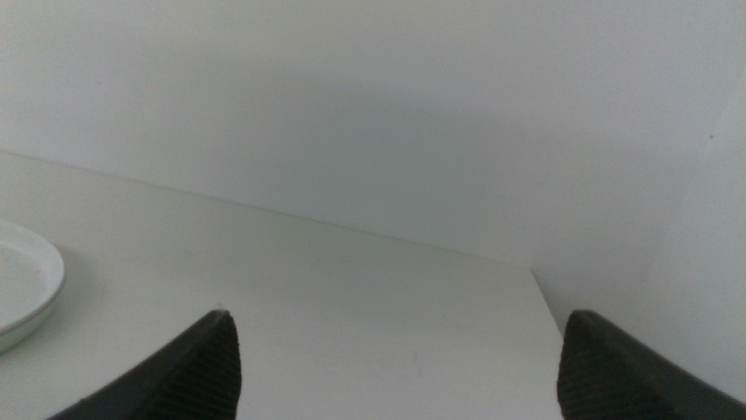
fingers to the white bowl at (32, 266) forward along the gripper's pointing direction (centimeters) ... 28.3
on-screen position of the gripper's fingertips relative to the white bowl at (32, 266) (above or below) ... below
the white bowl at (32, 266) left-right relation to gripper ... left
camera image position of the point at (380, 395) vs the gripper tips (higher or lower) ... lower
